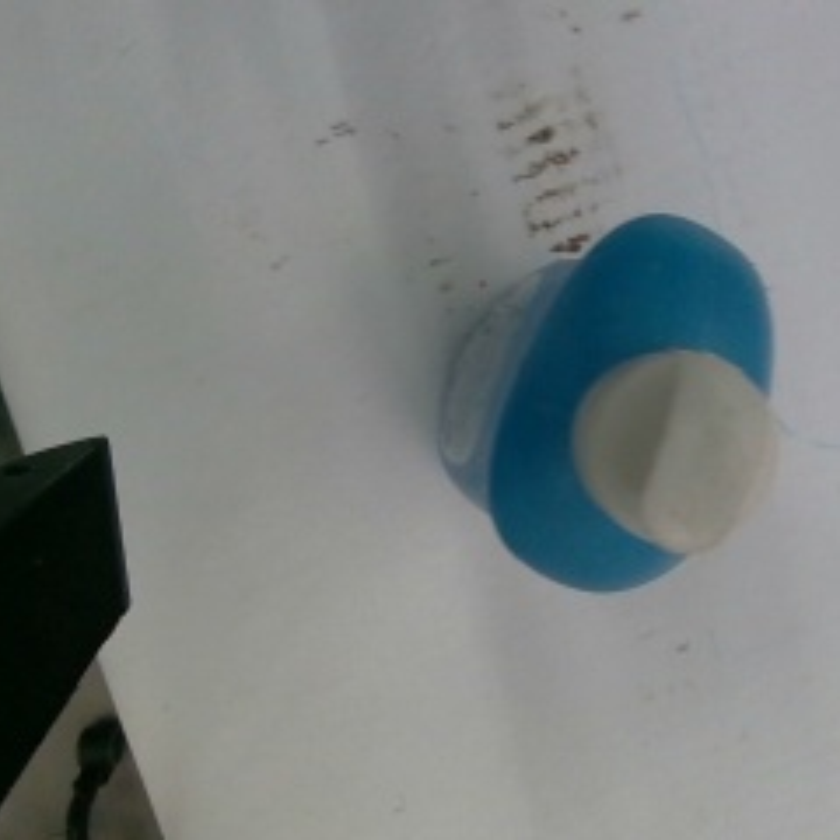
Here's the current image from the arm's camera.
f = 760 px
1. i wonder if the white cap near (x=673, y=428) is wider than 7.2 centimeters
no
